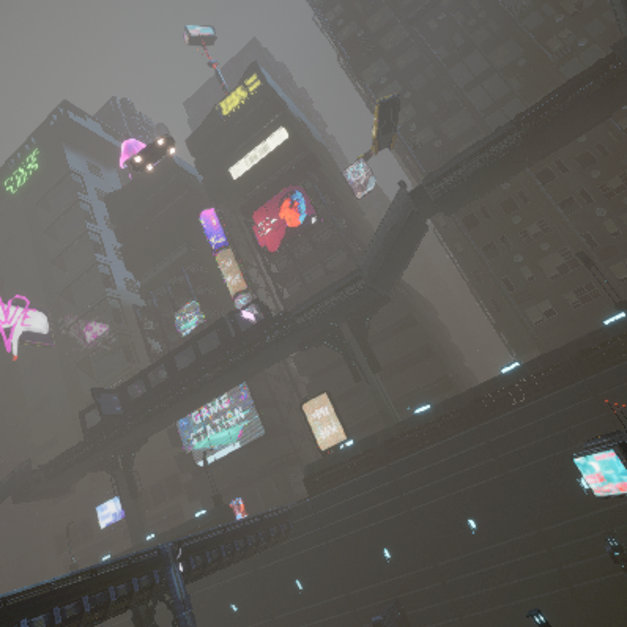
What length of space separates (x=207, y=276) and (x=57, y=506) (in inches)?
1523

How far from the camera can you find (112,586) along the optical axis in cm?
1962

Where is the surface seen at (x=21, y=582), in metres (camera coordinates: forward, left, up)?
(64.64, 40.78, -37.42)

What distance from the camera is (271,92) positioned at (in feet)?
186

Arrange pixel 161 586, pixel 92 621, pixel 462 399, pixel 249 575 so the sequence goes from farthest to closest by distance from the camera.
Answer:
pixel 249 575, pixel 462 399, pixel 161 586, pixel 92 621

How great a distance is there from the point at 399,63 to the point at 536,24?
11.5m

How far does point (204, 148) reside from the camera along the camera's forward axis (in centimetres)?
5873

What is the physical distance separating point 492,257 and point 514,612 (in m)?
24.6

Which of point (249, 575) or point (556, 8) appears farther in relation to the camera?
point (556, 8)

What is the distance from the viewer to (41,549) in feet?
223

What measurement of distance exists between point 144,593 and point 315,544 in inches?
580

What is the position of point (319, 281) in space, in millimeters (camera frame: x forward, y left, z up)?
(49983, -154, 3158)

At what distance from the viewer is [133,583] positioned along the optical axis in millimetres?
20571

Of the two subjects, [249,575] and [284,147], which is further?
[284,147]

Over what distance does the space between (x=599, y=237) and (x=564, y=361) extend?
45.2 ft

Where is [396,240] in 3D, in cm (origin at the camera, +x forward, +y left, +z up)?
(3638, -543, 510)

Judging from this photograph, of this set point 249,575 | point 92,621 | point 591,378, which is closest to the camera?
point 92,621

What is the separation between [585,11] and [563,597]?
140 ft

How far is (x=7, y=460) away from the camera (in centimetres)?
7052

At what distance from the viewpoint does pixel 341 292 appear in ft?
121

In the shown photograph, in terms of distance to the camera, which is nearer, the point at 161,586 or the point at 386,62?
the point at 161,586

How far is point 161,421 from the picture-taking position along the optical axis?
146 ft

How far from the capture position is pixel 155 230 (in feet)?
194
